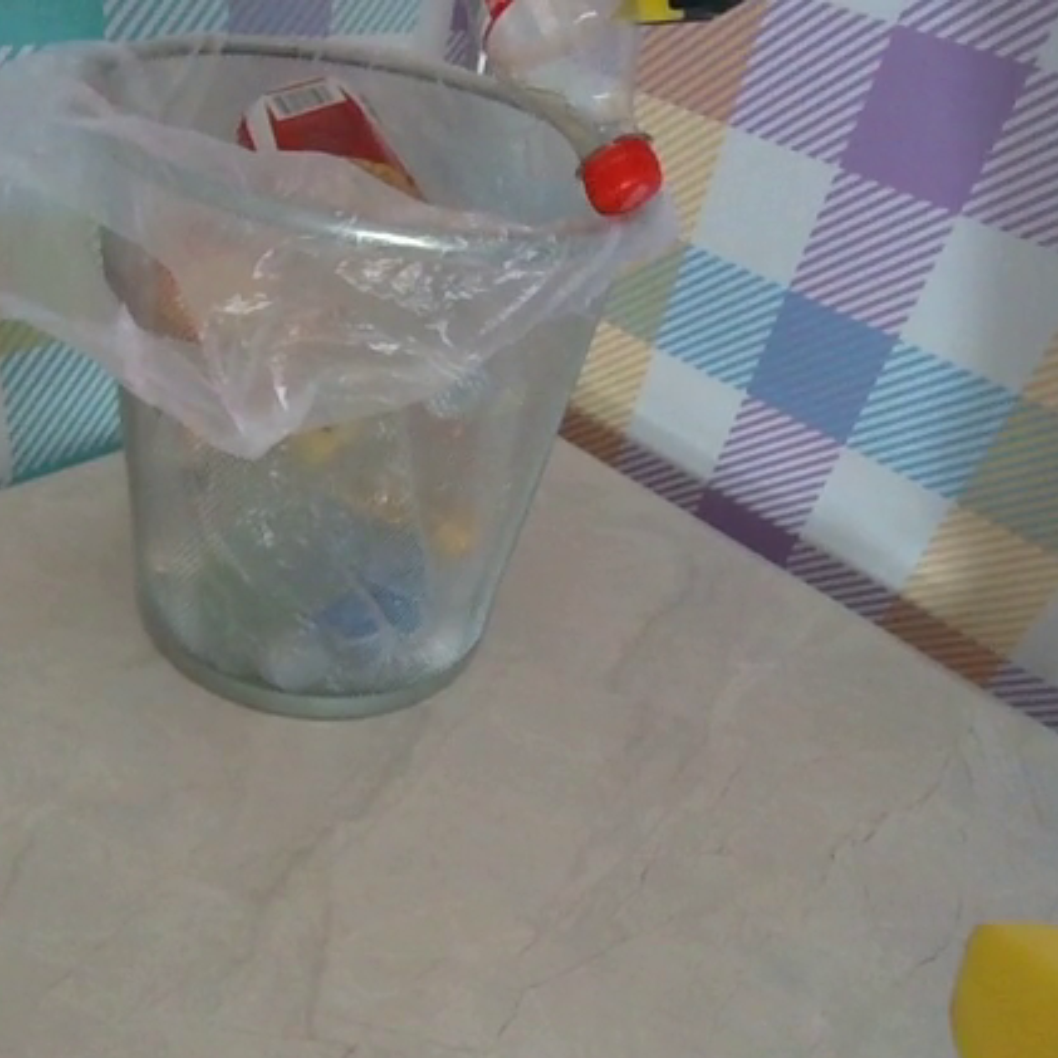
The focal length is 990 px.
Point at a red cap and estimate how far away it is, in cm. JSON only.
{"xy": [624, 169], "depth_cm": 37.8}
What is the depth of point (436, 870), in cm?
47.8
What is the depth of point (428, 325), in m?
0.369
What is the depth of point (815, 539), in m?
0.788
